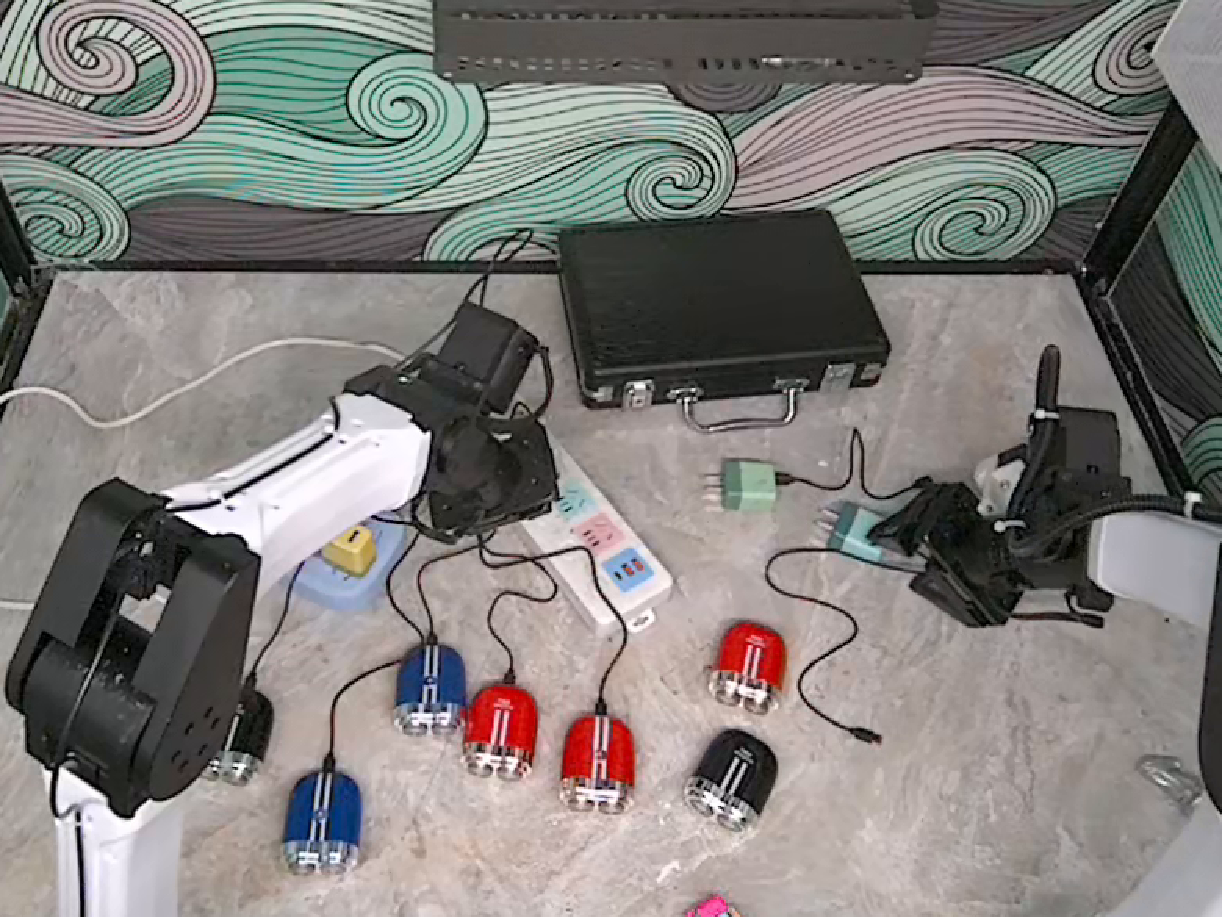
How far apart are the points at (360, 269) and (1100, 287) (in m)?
0.82
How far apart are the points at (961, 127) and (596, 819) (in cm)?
76.4
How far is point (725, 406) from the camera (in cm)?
110.7
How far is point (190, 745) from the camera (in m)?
0.53
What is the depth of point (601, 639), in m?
0.95
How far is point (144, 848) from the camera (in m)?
0.57
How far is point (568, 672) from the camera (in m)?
0.94
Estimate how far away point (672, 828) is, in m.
0.86
